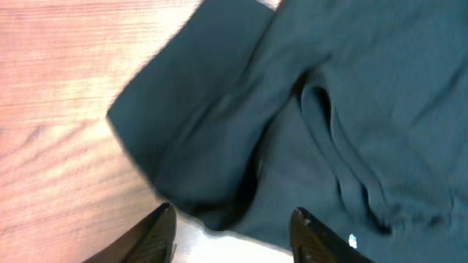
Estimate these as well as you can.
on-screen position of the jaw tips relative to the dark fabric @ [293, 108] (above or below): Below.
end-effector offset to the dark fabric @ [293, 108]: Right by 1.9 in / up by 0.1 in / forward by 4.6 in.
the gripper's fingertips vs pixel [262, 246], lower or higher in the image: Higher.
